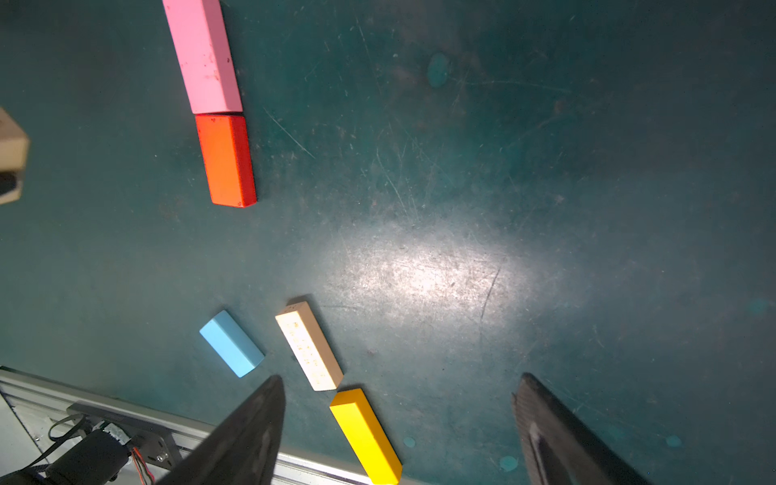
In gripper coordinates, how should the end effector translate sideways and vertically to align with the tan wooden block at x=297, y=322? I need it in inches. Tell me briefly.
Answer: It's 3.1 inches left and 2.7 inches down.
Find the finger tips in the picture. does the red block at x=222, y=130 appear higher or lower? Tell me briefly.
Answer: The red block at x=222, y=130 is higher in the picture.
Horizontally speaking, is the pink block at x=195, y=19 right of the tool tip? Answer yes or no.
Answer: No.
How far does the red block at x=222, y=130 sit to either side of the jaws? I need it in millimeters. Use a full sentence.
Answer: The lateral move that lines the hand up with the red block at x=222, y=130 is 117 millimeters left.
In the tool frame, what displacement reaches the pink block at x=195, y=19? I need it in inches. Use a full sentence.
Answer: It's 4.7 inches left, 4.9 inches up and 5.4 inches forward in the gripper's frame.
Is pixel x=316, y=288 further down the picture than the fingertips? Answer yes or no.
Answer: No.
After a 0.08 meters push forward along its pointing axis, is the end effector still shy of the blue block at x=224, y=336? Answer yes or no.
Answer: Yes.
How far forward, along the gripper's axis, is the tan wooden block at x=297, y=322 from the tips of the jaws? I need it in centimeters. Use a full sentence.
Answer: Along where the gripper points, the separation between its tips and the tan wooden block at x=297, y=322 is 10.8 centimeters.
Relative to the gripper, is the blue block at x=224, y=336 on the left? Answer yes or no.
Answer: Yes.
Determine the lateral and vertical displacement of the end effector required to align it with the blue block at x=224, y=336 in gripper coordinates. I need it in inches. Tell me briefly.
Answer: Shift 6.2 inches left and 4.0 inches down.
